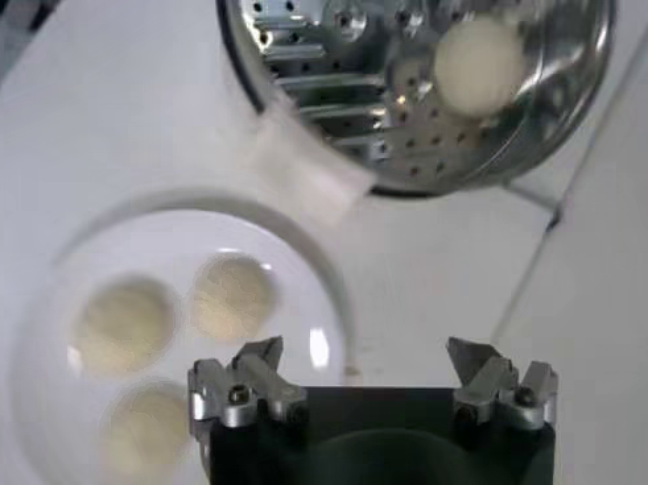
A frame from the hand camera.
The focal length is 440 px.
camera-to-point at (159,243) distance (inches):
17.2
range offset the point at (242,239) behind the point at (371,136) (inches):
4.2
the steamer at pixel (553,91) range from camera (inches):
13.0
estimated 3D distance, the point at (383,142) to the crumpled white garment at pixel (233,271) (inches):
No crumpled white garment in this image.
